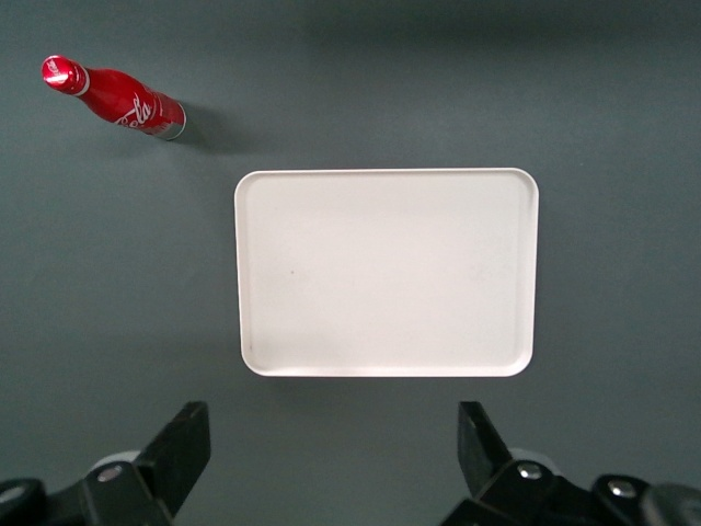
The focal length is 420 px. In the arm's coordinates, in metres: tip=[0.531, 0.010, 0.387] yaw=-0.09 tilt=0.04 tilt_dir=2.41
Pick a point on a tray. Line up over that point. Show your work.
Tray: pixel (378, 273)
Going straight down, the gripper lands at: (358, 273)
Offset right in the image ≈ 0.025 m
Offset up in the image ≈ -0.001 m
Image right, in the arm's axes = (cos(yaw), sin(yaw)) = (cos(-0.09), sin(-0.09)) = (0.996, -0.090)
Image up, in the arm's axes = (-sin(yaw), cos(yaw)) = (0.090, 0.996)
Move = offset right · image right + offset up · image up = 0.025 · (0.996, -0.090) + (-0.001) · (0.090, 0.996) = (0.025, -0.003) m
New position = tip + move = (0.531, 0.010) + (0.025, -0.003) = (0.556, 0.007) m
Distance to move = √(0.025² + (-0.003)²) = 0.025 m
Lined up to begin with (within 0.02 m)? 0.025 ≥ 0.02, so no
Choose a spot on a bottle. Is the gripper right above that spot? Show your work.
Bottle: pixel (113, 93)
Going straight down, the gripper lands at: (358, 273)
Offset right in the image ≈ -0.227 m
Offset up in the image ≈ 0.193 m
Image right, in the arm's axes = (cos(yaw), sin(yaw)) = (cos(-0.09), sin(-0.09)) = (0.996, -0.090)
Image up, in the arm's axes = (-sin(yaw), cos(yaw)) = (0.090, 0.996)
Move = offset right · image right + offset up · image up = -0.227 · (0.996, -0.090) + 0.193 · (0.090, 0.996) = (-0.209, 0.213) m
New position = tip + move = (0.531, 0.010) + (-0.209, 0.213) = (0.322, 0.223) m
Distance to move = √((-0.209)² + 0.213²) = 0.298 m
Lined up (within 0.02 m)? 0.298 ≥ 0.02, so no
